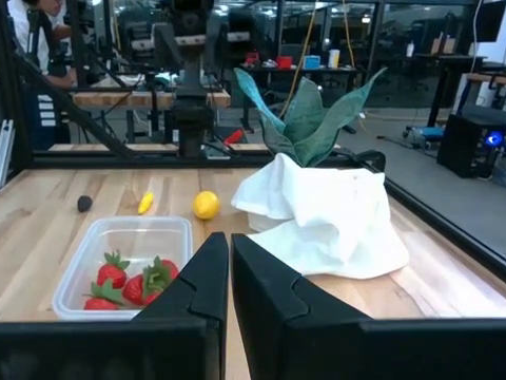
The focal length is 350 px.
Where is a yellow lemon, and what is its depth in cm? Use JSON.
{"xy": [207, 202], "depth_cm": 51.8}
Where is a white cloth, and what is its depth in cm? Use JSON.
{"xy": [318, 216], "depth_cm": 40.1}
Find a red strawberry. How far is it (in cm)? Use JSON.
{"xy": [132, 291], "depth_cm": 33.2}
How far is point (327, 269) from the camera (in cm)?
37.9
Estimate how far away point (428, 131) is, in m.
3.500
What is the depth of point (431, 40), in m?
3.435
